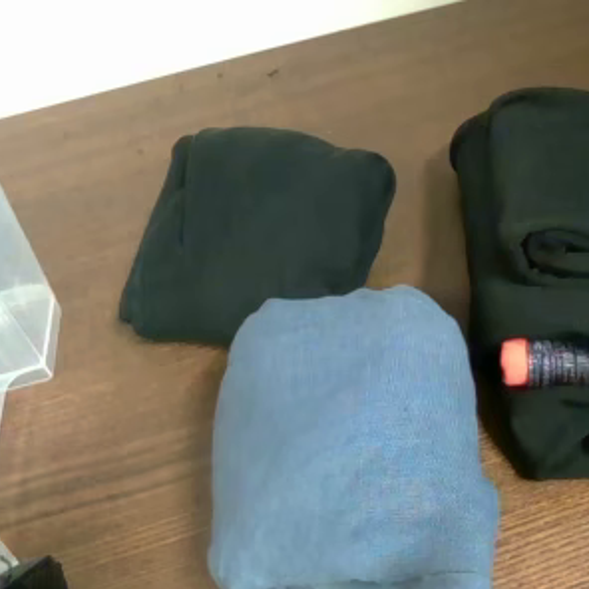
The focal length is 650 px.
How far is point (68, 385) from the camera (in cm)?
31.5
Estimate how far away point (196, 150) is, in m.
0.322
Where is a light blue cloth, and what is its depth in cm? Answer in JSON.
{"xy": [353, 540], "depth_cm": 18.2}
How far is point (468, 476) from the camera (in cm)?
19.3
